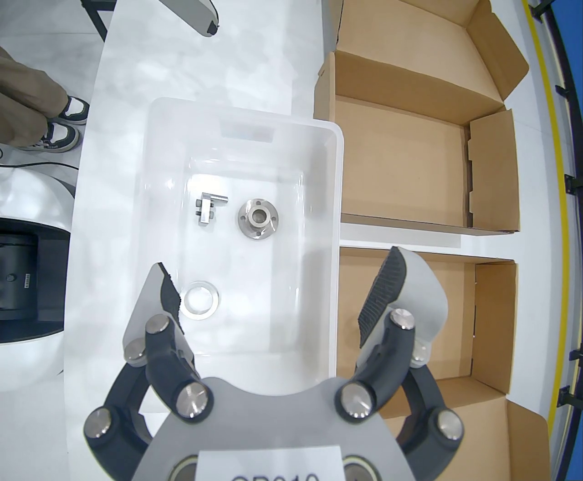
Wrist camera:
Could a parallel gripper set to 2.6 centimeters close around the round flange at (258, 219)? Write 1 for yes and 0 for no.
0
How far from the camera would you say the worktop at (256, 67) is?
32.2 centimeters
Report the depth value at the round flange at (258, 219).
30.4 centimeters
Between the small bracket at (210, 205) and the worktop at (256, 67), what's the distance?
22.9 centimeters
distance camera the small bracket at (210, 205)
28.8 centimeters
